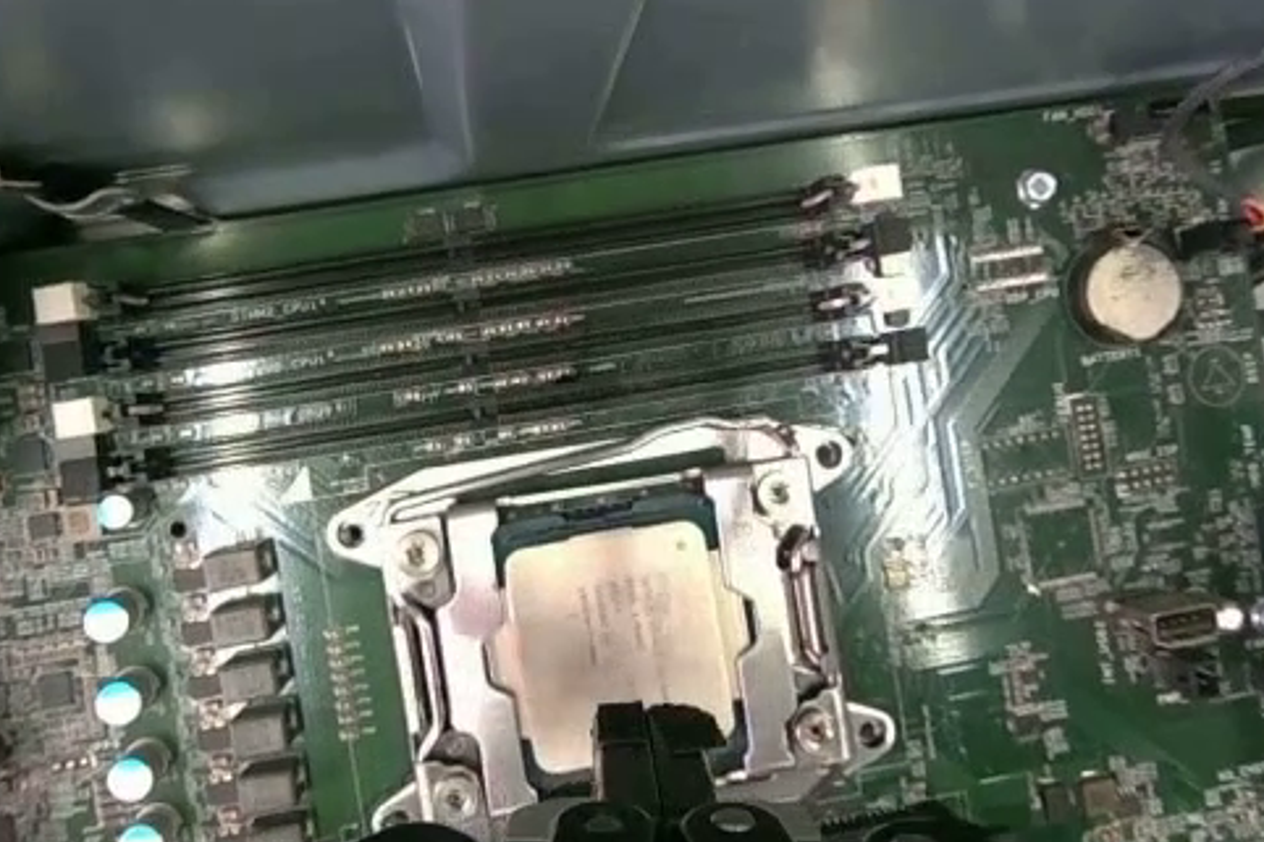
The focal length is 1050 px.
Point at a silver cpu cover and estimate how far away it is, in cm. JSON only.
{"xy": [685, 604], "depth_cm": 19.6}
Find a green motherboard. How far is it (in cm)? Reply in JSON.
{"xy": [1066, 483], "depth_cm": 21.1}
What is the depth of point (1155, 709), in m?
0.211
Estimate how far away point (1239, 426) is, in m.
0.215
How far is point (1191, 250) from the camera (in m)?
0.212
